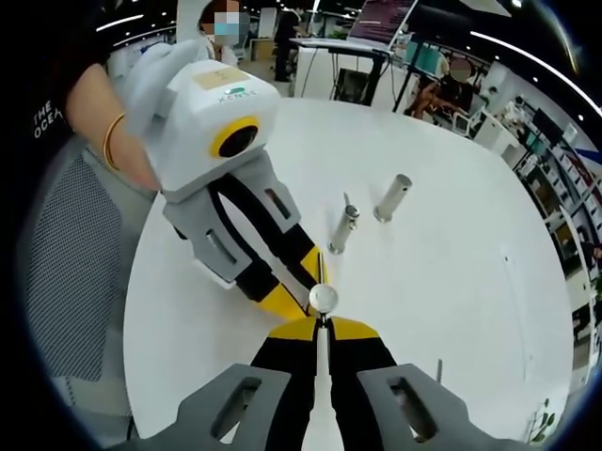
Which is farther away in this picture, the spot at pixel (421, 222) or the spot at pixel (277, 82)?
spot at pixel (277, 82)
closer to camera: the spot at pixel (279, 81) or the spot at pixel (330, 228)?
spot at pixel (330, 228)
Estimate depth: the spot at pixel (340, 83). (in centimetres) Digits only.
175.9
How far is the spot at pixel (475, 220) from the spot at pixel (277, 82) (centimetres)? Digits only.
339.7
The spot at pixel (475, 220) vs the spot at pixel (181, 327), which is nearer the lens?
spot at pixel (181, 327)
